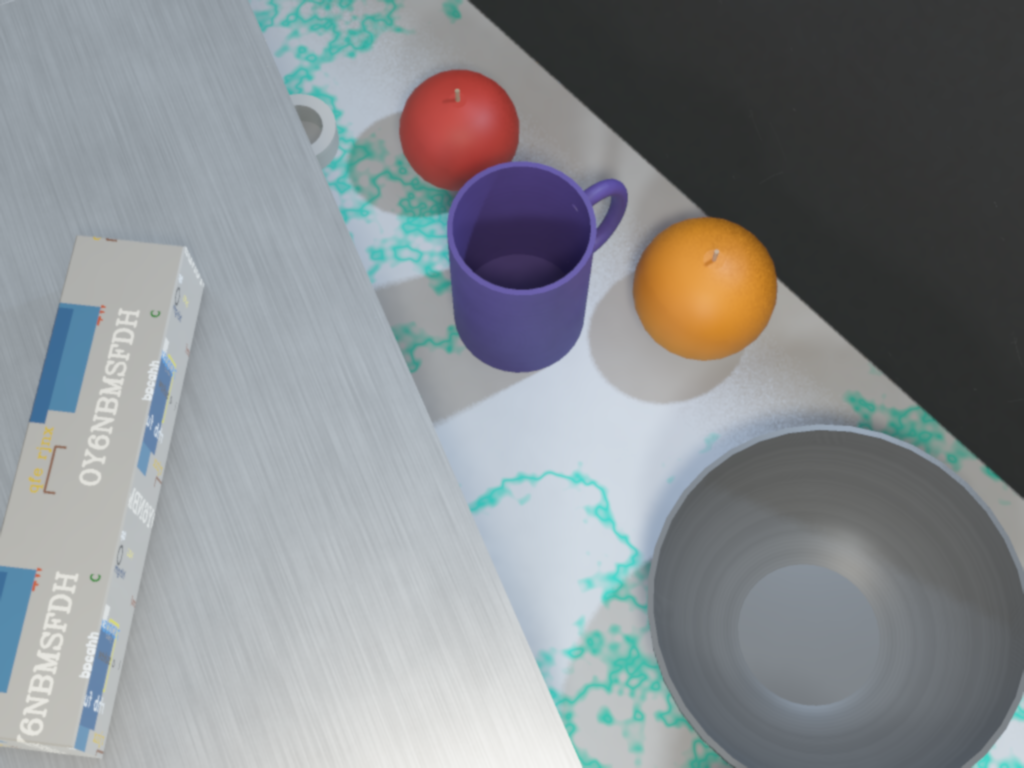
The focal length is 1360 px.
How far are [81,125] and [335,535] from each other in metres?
0.223

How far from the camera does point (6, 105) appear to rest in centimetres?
60.7

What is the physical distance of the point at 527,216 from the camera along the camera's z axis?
792 mm

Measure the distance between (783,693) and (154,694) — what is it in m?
0.369

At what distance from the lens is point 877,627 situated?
29.81 inches

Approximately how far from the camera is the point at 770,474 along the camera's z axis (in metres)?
0.749

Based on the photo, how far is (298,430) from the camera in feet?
1.813

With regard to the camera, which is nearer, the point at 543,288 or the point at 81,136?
the point at 81,136

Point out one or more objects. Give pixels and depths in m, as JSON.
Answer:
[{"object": "bowl", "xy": [838, 606], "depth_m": 0.761}, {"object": "mug", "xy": [525, 250], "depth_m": 0.833}]

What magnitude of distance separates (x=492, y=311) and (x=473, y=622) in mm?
250

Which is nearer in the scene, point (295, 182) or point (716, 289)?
point (295, 182)

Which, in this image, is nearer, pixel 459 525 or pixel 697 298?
pixel 459 525

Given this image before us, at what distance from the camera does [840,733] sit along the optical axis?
731mm

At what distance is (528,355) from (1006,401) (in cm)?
39.2

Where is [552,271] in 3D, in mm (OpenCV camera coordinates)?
(25, -69, 834)

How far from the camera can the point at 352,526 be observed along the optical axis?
0.538 metres

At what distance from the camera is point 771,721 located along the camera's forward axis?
734 mm

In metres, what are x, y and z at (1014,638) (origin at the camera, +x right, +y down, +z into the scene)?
(0.258, 0.131, 0.695)
